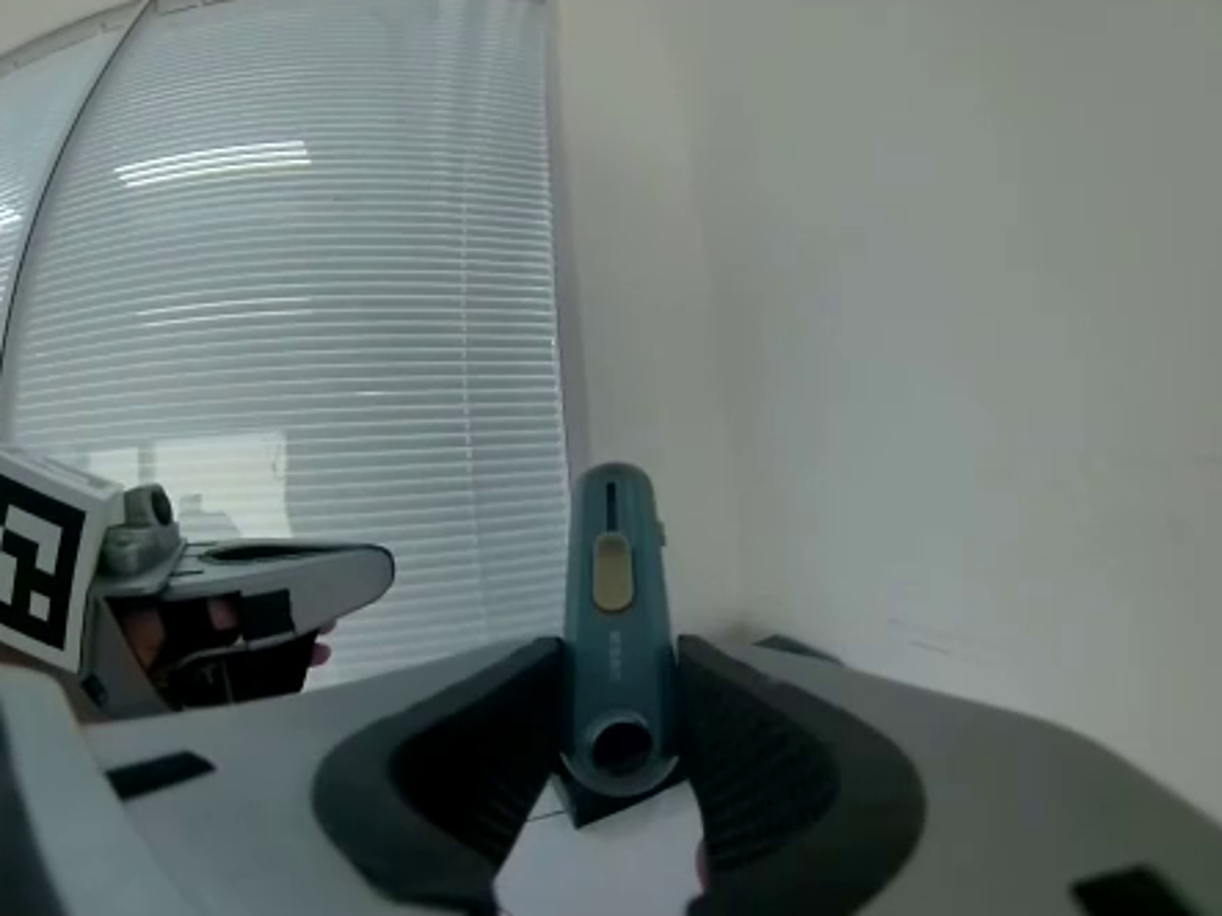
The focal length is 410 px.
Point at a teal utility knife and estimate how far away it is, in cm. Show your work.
Pixel: (616, 624)
Endpoints: (564, 633), (671, 633)
Size in the image = 671 − 564 = 107 px
True size ≈ 2.9 cm
Depth = focal length × true size / size in the image = 410 × 2.9 / 107 = 11.1 cm
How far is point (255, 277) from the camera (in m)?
0.514
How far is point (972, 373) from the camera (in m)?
0.340
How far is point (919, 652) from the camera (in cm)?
39.4
